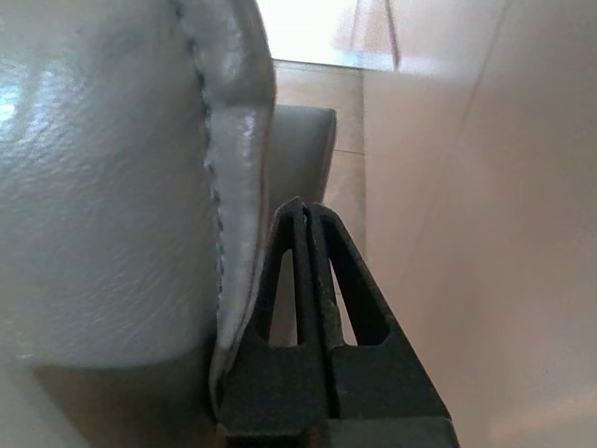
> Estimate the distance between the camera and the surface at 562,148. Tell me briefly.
Roughly 28.1 cm.
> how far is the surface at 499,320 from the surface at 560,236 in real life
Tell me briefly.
Straight line: 9.2 cm.
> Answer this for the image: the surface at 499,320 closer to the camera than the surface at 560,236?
no
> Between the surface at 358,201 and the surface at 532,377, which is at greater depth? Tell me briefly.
The surface at 358,201 is further.
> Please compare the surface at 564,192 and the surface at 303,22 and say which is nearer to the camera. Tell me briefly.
It looks like the surface at 564,192 is nearer.
